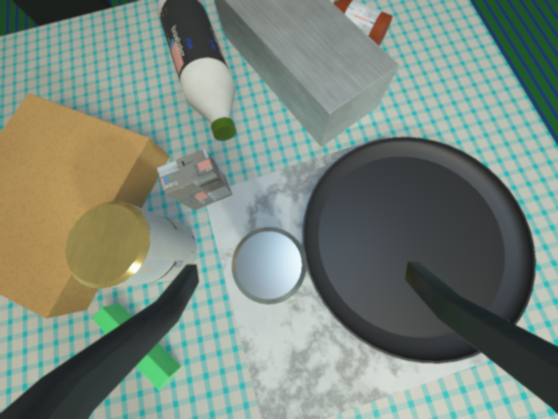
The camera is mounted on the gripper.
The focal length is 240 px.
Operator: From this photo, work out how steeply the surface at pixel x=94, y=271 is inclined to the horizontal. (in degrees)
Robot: 0°
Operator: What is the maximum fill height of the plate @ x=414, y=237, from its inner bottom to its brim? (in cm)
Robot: 1.4 centimeters
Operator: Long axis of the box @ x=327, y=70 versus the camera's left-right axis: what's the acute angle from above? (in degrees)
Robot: 54°
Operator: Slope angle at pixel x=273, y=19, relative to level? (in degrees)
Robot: 0°
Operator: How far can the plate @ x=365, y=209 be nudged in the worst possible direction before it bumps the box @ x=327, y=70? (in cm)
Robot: 3.2 centimeters
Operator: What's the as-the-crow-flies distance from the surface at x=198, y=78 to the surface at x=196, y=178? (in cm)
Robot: 13.3 centimeters
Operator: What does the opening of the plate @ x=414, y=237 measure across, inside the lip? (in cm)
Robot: 25.4 centimeters
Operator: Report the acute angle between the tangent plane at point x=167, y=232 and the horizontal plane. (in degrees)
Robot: 90°
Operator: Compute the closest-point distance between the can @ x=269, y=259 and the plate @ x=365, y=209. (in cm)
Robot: 0.5 centimeters
